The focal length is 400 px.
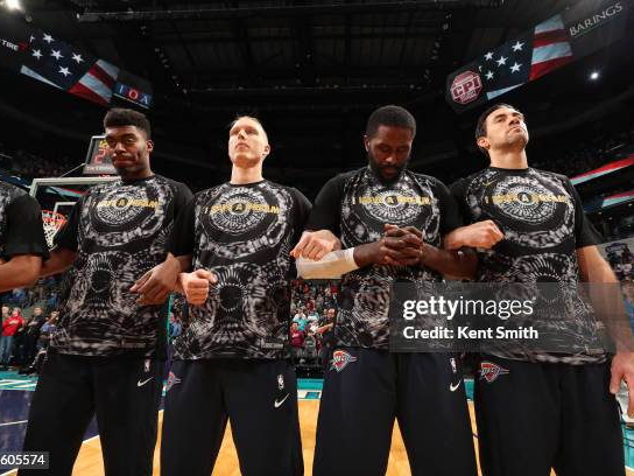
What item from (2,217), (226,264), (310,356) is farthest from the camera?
(310,356)

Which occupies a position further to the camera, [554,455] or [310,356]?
[310,356]

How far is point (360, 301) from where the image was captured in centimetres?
167

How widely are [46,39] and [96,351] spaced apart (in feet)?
33.6

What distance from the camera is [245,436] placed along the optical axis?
161 centimetres

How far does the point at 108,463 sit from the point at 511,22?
1368 cm

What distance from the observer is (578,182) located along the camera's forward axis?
49.6 feet

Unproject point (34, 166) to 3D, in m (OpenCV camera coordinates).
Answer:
(-12.57, -3.19, 17.99)

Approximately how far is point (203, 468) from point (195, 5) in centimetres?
1190

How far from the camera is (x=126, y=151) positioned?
2230mm

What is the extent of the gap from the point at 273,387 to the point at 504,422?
937 millimetres

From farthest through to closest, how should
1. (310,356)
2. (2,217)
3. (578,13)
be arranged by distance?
(310,356)
(578,13)
(2,217)

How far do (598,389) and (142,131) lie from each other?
2.56 m

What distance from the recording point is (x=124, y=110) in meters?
2.28

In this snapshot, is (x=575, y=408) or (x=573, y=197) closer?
(x=575, y=408)

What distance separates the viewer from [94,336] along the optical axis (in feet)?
6.30

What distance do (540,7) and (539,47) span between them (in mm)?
3964

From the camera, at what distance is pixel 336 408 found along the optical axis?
4.95 feet

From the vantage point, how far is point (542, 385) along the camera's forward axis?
1564 mm

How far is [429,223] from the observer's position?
1.81m

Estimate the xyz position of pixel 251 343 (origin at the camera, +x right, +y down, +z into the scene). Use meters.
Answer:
(-0.28, 0.46, 1.73)

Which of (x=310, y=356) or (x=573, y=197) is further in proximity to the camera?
(x=310, y=356)

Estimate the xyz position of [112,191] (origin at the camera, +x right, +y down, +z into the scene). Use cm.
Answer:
(-114, -26, 225)
